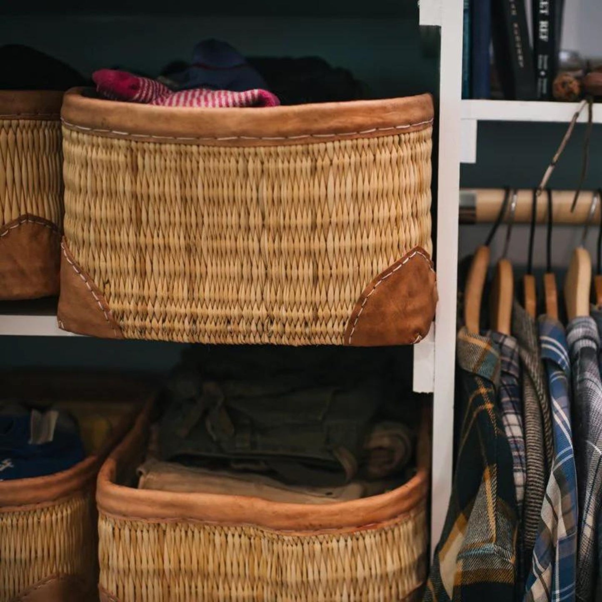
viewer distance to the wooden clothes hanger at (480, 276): 5.0 feet
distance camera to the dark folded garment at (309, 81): 4.7 feet
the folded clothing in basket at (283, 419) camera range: 4.8 feet
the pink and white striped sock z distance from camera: 4.4 feet
